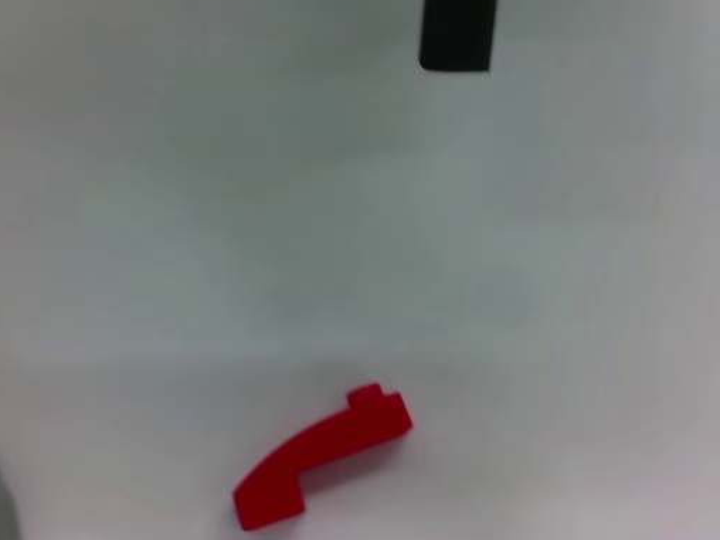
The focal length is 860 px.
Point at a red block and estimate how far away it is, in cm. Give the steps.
Pixel: (315, 461)
Opposite edges: (238, 519), (401, 395)
Span in pixels = √((401 − 238)² + (519 − 395)²) = 205 px
True span ≈ 4.9 cm
Depth = focal length × true span ÷ span in pixels = 860 × 4.9 ÷ 205 = 20.6 cm
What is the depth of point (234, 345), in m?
0.229
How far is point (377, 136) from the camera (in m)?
0.242
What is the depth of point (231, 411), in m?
0.224
